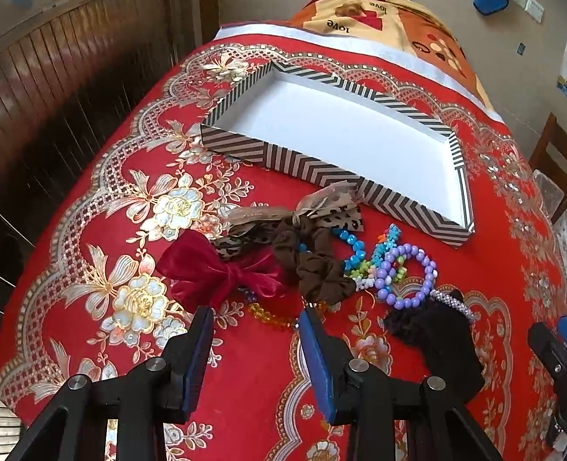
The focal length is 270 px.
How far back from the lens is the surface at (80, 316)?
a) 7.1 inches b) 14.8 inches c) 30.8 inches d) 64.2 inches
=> a
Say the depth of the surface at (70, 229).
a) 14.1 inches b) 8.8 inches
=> b
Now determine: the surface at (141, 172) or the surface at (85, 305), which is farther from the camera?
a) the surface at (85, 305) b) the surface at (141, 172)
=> b
